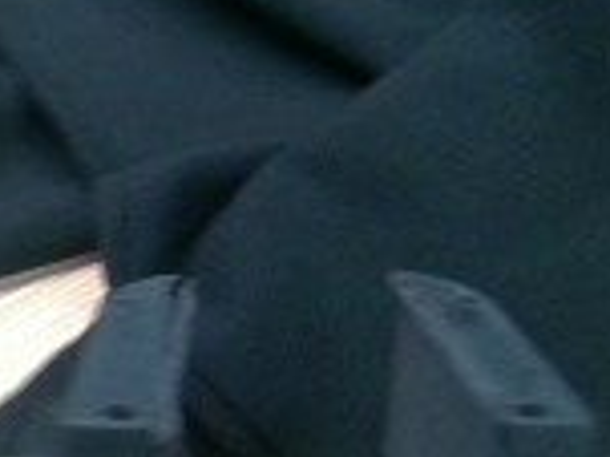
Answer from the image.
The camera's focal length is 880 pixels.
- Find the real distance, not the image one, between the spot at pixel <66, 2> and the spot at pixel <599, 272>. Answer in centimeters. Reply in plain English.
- Looks like 16.8 cm.
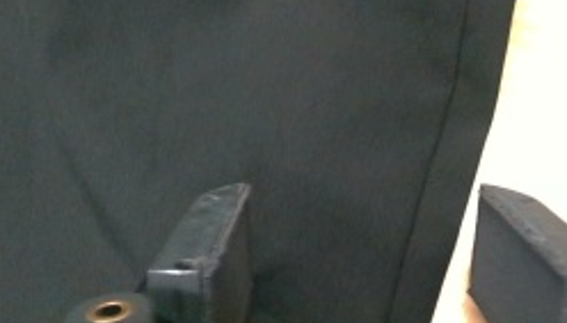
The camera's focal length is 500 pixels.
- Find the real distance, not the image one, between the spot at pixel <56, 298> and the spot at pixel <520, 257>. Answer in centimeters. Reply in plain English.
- Looks like 12.5 cm.
